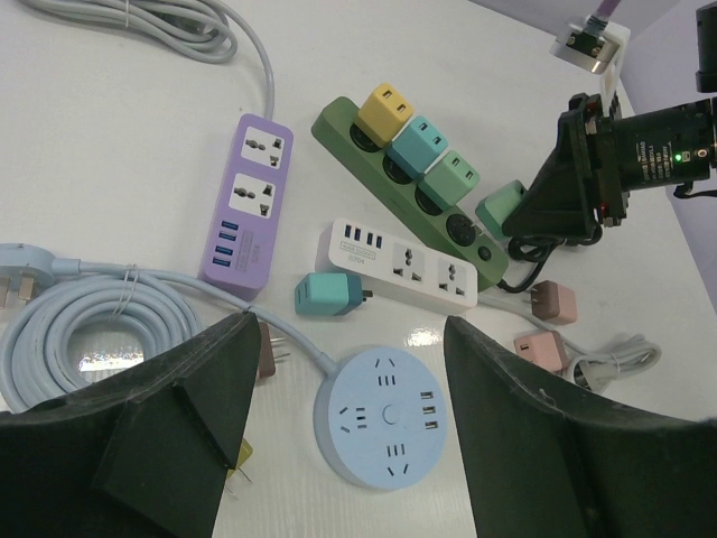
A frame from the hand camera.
<question>Zoomed in at the top of this image and scrolling down, which of the round blue socket hub or the plug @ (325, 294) comes into view first?</question>
<answer>The plug</answer>
<question>Would the round blue socket hub have a bigger row number than the plug in an image array where row 0 is the top?</question>
<answer>Yes</answer>
